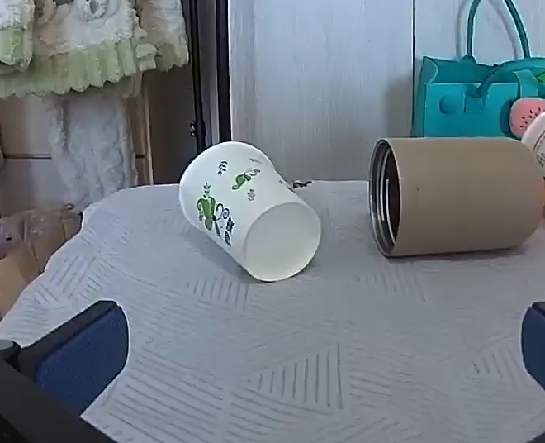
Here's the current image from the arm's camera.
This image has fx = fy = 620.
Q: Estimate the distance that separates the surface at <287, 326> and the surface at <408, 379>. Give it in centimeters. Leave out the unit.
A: 7
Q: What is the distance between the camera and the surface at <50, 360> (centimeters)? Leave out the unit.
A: 11
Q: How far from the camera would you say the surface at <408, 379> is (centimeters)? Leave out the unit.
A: 26
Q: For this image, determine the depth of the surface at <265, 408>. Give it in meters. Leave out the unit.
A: 0.25
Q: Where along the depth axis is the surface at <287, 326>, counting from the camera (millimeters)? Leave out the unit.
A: 312
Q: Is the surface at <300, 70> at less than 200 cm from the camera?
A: yes
